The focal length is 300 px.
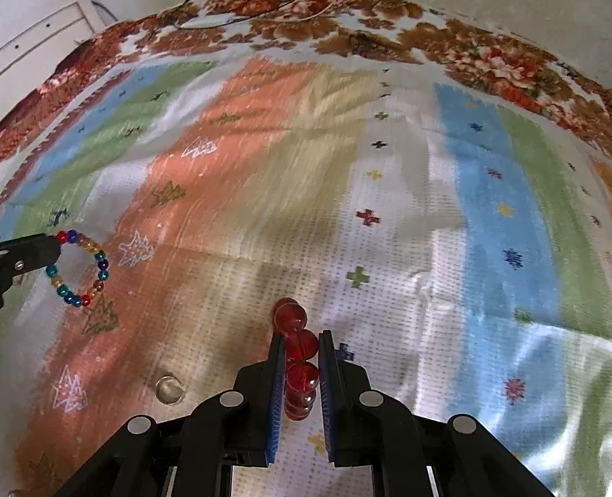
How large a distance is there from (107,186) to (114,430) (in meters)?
0.253

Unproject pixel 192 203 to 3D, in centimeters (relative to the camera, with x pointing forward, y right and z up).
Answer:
(26.3, -10.4, 4.3)

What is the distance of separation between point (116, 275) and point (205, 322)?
100 mm

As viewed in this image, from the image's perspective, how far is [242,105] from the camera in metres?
0.362

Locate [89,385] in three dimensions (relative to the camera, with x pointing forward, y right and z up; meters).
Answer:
(0.166, -0.165, -0.100)

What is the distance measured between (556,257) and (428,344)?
0.188 metres

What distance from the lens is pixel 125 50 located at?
588 mm

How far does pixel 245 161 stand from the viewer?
296 millimetres

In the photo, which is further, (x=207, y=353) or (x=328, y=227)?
(x=328, y=227)

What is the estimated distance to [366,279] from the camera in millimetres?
212

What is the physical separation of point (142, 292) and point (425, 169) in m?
0.283

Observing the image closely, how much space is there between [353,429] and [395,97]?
1.379 feet

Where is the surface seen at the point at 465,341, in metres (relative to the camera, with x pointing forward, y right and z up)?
(0.186, 0.114, -0.064)

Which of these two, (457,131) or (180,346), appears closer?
(180,346)

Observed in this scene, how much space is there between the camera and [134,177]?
287mm

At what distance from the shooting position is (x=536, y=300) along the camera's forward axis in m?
0.203

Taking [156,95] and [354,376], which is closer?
[354,376]

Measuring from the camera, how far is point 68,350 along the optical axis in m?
0.179

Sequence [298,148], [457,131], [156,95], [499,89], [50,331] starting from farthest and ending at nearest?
[499,89] > [156,95] > [457,131] > [298,148] > [50,331]

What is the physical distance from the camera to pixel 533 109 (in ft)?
1.370

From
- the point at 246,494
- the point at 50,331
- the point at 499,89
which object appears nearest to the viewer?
the point at 246,494

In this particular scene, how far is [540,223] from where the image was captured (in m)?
0.253

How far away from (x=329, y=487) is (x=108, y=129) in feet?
1.652
